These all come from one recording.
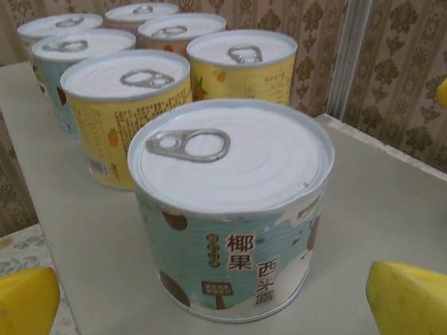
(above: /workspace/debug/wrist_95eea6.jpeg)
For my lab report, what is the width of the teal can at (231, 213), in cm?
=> 6.8 cm.
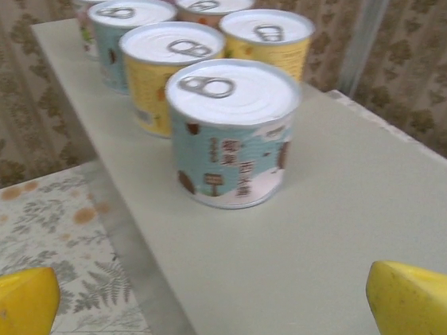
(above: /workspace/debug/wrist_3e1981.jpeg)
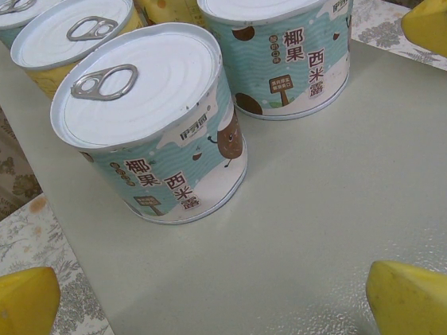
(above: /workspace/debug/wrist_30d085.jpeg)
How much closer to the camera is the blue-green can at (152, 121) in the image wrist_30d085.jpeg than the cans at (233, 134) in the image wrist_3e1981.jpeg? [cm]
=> 4.1 cm.
